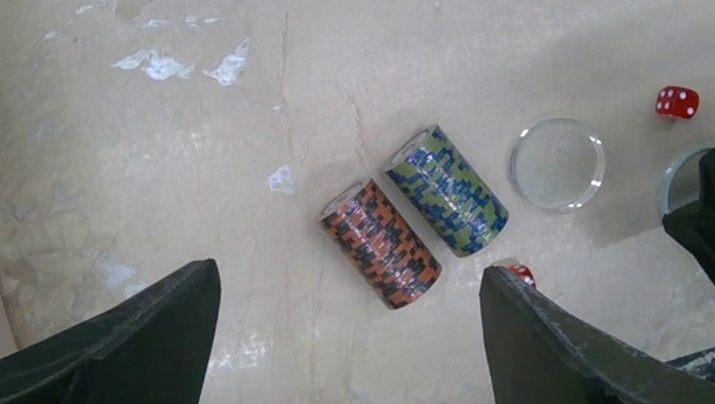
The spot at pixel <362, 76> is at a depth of 34.3 centimetres.
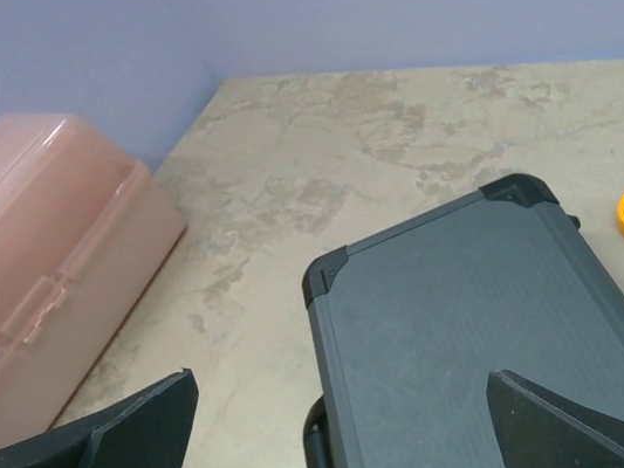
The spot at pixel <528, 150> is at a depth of 53.7 centimetres.
